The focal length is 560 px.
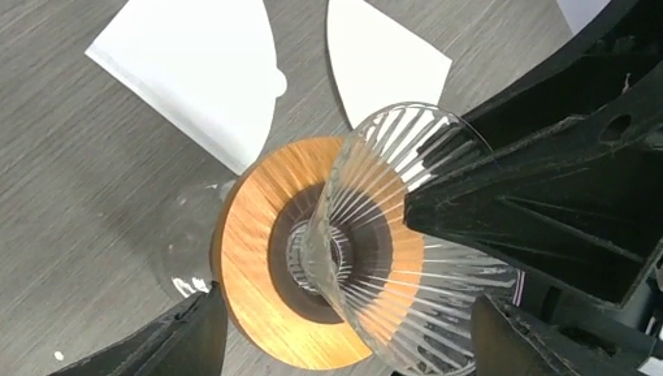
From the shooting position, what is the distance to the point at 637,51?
180mm

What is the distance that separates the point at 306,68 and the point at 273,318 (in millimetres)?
227

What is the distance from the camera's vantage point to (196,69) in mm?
365

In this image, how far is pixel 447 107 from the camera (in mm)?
472

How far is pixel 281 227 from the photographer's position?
229 millimetres

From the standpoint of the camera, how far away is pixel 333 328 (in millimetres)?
239

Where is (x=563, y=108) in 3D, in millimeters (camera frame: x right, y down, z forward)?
(83, -28, 198)

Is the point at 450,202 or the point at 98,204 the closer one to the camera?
the point at 450,202

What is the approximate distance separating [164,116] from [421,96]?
20.5cm

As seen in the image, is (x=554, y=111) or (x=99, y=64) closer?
(x=554, y=111)

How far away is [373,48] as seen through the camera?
43.5cm

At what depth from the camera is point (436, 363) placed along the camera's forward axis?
21.9cm

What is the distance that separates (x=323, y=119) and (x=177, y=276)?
0.150 m

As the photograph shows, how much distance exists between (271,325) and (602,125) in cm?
14.2

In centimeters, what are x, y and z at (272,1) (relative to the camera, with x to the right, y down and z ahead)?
(-4.0, -12.6, 39.5)

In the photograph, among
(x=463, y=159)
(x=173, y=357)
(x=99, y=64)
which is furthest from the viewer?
(x=99, y=64)

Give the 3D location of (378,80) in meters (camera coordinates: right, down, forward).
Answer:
(0.037, -0.082, 0.436)

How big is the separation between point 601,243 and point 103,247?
0.271 m

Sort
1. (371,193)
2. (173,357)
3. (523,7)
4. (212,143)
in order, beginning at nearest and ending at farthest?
(173,357), (371,193), (212,143), (523,7)

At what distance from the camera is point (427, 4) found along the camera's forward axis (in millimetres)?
466

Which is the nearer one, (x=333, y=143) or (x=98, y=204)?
(x=333, y=143)

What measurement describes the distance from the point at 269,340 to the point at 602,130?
0.145 meters

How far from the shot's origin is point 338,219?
24.7cm
